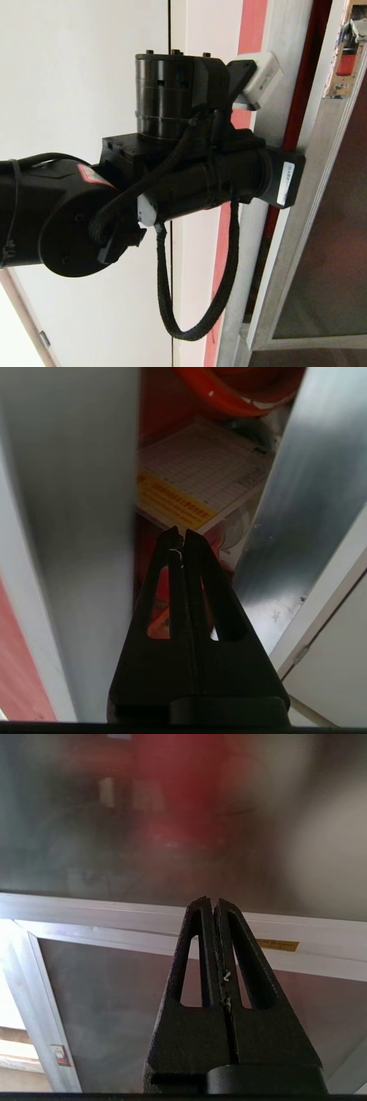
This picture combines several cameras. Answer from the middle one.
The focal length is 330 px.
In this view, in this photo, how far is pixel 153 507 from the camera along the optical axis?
12.15 inches

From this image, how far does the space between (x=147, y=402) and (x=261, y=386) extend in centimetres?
12.3

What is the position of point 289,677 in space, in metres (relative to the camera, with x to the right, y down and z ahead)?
(0.359, 0.435, 1.176)

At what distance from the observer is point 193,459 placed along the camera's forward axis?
38.5cm

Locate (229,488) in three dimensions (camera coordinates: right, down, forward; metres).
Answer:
(0.046, -0.065, 0.353)

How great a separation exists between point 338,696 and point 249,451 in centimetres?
98.9

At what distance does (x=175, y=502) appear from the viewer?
0.322 m

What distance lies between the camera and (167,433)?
424 mm

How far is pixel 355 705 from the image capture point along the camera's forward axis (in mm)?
1073

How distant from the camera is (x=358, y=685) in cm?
102.8

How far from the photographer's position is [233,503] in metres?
0.334

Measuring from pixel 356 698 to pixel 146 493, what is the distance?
1055 mm

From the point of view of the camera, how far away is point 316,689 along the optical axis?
1.135 meters

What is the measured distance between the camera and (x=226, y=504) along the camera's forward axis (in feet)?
1.087

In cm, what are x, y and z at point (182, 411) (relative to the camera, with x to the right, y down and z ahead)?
(-0.3, -17.8, 42.8)

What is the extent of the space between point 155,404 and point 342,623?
81.3 centimetres
